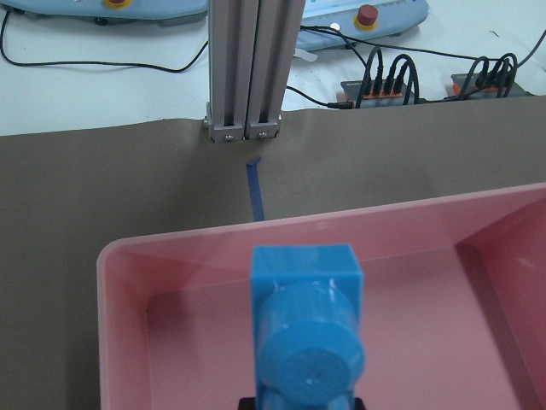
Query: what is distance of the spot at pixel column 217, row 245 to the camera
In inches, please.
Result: 10.2 in
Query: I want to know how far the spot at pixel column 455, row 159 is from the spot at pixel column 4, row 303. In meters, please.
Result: 0.434 m
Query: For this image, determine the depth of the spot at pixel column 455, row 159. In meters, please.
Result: 0.420 m
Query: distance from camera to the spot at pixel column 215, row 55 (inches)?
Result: 11.3 in
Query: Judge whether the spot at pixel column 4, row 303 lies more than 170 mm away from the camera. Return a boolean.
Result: true
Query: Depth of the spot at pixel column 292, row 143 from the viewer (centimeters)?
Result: 39.9 cm
